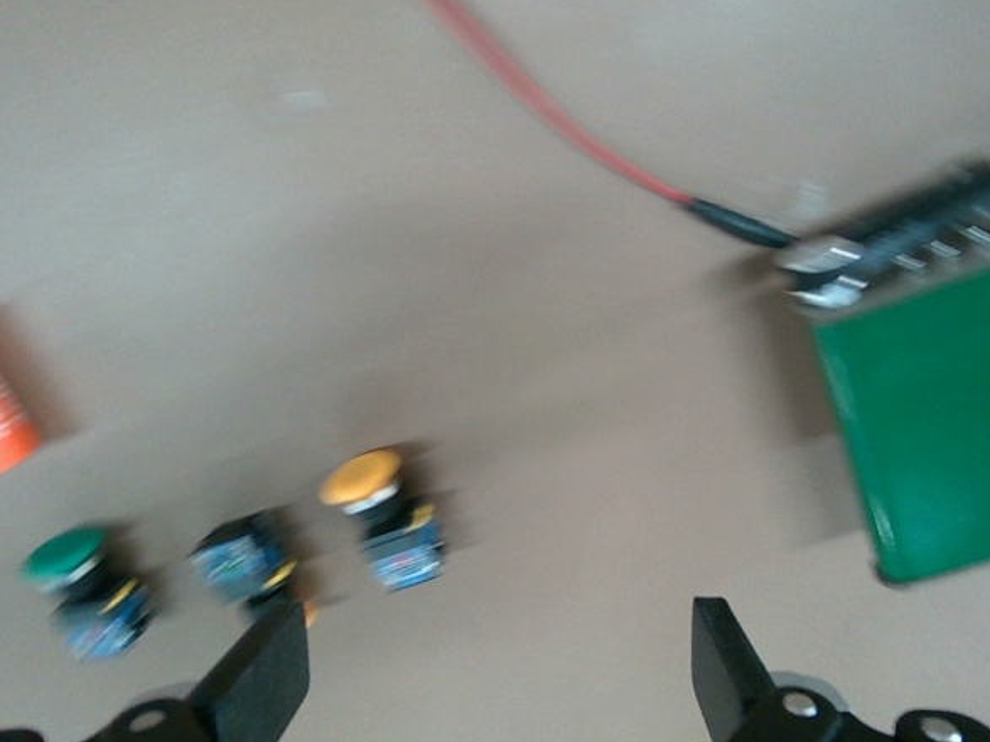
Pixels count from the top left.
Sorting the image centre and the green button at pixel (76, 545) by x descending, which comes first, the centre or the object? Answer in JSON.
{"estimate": "the centre"}
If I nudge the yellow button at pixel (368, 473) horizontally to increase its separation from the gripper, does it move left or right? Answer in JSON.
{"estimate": "left"}
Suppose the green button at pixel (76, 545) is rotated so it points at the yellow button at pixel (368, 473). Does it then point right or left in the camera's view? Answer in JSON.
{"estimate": "right"}
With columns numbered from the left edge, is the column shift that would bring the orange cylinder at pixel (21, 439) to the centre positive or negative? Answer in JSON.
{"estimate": "positive"}
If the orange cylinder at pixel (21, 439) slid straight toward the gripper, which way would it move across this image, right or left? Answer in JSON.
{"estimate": "right"}
